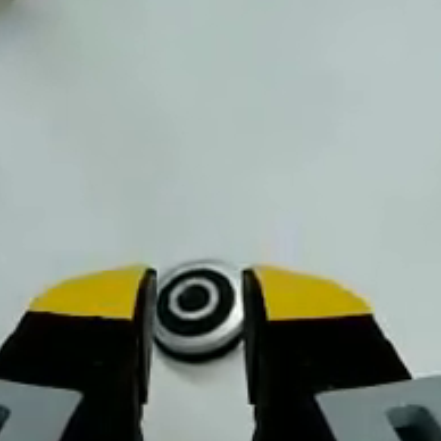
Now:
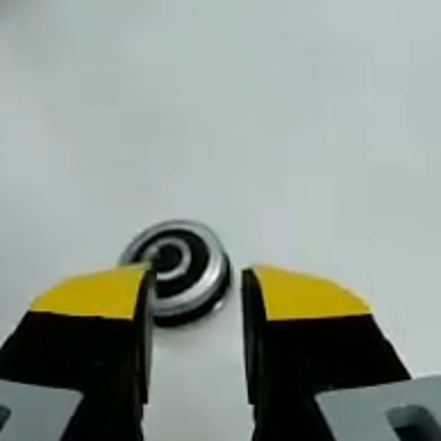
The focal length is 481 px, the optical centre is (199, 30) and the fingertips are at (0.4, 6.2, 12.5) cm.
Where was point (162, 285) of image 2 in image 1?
[189, 323]
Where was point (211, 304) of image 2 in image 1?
[235, 342]
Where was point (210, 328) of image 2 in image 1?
[231, 363]
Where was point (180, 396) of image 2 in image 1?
[201, 428]
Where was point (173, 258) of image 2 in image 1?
[200, 298]
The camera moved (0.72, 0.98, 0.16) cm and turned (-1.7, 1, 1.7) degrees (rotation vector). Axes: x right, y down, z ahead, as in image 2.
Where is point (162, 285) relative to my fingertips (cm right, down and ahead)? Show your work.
Match in image 1: (189, 323)
Lens distortion: too large to triangulate
Depth by eye ≈ 15.3 cm
Right of the camera ≈ -1.3 cm
Down from the camera ≈ 9.0 cm
From the fingertips = (right, down, depth) - fingertips = (-1.3, 9.0, 15.3) - (0.4, 6.2, 12.5) = (-1.7, 2.8, 2.8) cm
Between the fingers? no
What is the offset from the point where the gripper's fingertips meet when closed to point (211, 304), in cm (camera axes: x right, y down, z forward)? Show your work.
Match in image 1: (235, 342)
Lens distortion: too large to triangulate
Depth by eye ≈ 15.3 cm
Right of the camera ≈ 0.4 cm
Down from the camera ≈ 9.8 cm
From the fingertips = (right, down, depth) - fingertips = (0.4, 9.8, 15.3) - (0.4, 6.2, 12.5) = (0.0, 3.6, 2.8) cm
Between the fingers? no
